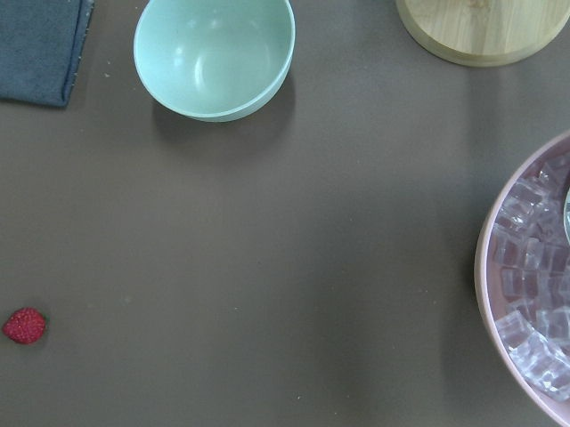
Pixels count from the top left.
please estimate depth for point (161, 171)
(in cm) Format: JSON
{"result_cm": 38.3}
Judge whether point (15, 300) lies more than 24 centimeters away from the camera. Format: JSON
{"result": true}
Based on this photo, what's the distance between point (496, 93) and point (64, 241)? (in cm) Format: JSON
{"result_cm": 40.9}
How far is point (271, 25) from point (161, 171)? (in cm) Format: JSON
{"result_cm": 16.3}
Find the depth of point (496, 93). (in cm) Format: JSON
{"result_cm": 34.9}
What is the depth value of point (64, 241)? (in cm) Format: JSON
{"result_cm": 38.7}
